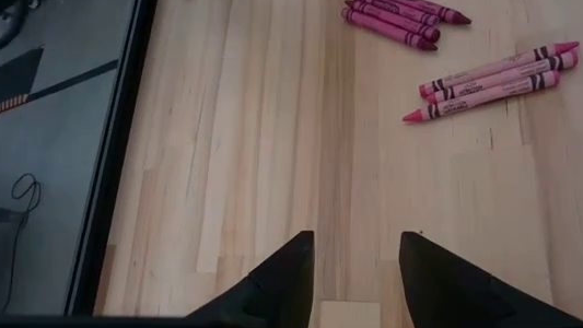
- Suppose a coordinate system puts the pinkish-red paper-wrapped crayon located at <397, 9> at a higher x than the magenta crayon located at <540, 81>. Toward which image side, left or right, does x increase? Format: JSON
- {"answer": "left"}
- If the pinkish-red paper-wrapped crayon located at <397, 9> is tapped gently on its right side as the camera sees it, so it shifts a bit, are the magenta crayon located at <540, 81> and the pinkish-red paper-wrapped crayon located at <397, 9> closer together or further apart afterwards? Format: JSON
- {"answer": "further apart"}
